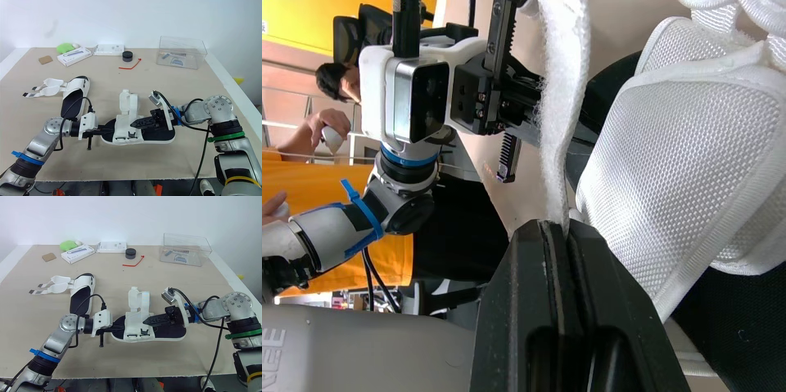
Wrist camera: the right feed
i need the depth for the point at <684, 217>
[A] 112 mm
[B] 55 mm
A
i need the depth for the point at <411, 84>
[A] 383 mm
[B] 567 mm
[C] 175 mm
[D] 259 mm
C
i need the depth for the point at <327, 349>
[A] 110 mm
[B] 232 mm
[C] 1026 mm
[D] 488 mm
B
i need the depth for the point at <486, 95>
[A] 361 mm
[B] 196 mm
B
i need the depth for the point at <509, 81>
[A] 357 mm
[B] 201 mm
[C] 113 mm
B
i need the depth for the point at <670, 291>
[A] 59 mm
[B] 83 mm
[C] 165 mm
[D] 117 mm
D
